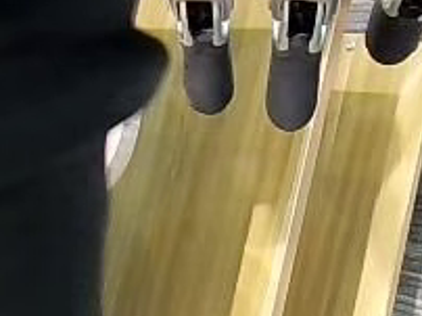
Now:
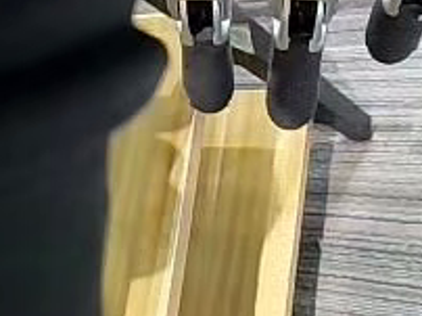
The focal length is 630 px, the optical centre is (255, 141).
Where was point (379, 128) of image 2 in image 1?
out of view
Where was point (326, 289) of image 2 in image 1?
out of view
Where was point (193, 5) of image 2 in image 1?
on the gripper
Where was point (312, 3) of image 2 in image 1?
on the gripper
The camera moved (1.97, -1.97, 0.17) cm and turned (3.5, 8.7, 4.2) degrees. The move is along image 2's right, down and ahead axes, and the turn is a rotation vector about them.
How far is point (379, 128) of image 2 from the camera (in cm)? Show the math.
In image 1: out of view, so can't triangulate
Depth ≈ 61.1 cm
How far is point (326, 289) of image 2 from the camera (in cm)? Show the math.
In image 1: out of view, so can't triangulate
Depth ≈ 60.5 cm
